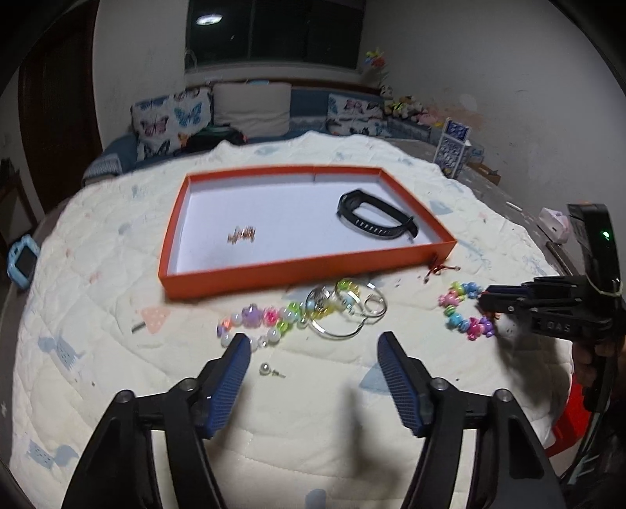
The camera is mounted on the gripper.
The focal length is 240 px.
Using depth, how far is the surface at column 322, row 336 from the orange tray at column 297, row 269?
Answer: 5.7 centimeters
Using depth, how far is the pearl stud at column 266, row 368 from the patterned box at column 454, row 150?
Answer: 55.1 centimeters
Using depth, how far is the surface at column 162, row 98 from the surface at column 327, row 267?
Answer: 186.4 centimeters
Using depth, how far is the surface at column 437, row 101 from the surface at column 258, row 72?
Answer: 175.8 centimeters
